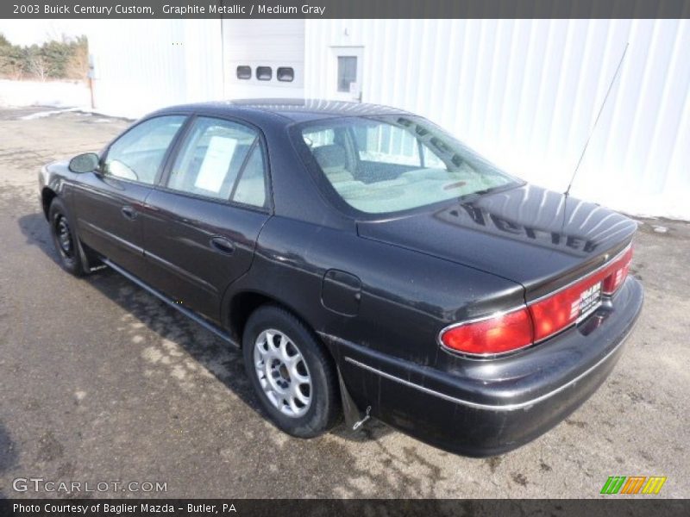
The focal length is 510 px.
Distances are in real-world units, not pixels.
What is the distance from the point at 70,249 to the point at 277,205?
287 centimetres

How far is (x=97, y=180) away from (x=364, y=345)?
2.68 m

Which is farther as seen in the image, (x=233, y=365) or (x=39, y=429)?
(x=233, y=365)

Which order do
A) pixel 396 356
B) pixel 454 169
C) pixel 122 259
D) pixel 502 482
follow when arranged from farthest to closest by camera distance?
pixel 122 259, pixel 454 169, pixel 502 482, pixel 396 356

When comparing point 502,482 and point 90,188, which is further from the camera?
point 90,188

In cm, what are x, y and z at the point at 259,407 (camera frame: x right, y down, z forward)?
(-47, 81, 279)

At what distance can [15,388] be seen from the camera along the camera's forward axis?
9.50 ft

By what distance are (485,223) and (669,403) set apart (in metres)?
1.65

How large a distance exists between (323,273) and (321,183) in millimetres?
452

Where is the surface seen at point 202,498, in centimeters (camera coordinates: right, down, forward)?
(-61, 102, 219)

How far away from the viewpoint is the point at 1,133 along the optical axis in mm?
13555

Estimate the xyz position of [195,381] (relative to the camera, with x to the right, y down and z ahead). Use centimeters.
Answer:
(-88, 72, 301)

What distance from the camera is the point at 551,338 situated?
77.8 inches

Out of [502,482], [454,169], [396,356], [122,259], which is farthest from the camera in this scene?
[122,259]

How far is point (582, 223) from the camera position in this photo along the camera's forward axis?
2.32 meters

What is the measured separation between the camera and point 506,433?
187 centimetres

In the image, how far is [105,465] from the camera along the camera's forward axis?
7.71ft

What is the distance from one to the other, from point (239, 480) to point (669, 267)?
4.40 m

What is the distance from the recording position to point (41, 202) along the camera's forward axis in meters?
4.73

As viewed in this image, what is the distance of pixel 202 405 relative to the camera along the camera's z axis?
279 centimetres

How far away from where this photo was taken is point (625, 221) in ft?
8.13

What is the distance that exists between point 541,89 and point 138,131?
533cm

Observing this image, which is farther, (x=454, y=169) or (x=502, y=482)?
(x=454, y=169)
